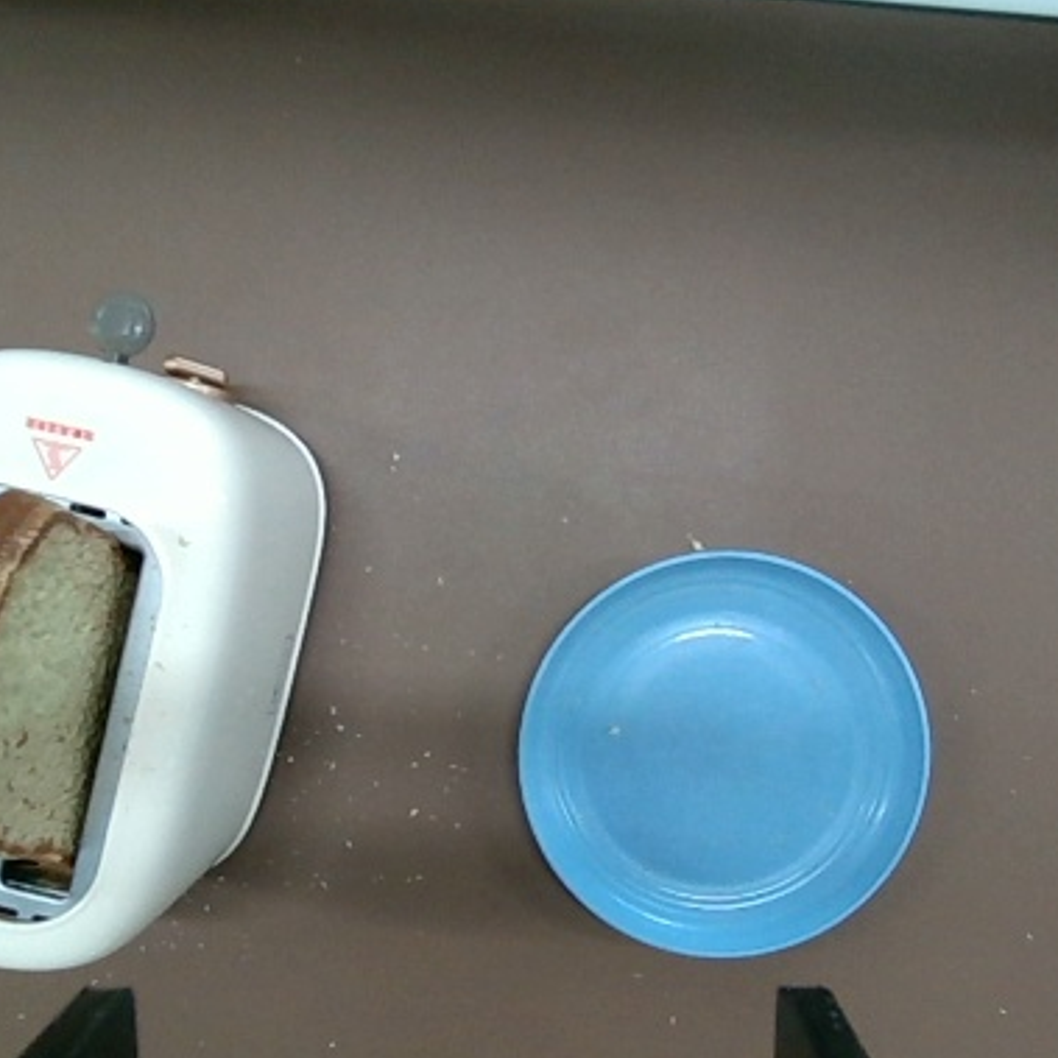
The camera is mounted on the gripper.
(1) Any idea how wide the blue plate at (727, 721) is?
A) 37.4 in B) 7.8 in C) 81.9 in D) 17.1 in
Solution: B
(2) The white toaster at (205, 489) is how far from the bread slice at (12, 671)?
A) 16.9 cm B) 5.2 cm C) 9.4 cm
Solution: C
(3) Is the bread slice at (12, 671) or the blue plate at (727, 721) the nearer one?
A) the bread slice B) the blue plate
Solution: A
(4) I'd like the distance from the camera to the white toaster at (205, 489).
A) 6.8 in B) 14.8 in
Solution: B
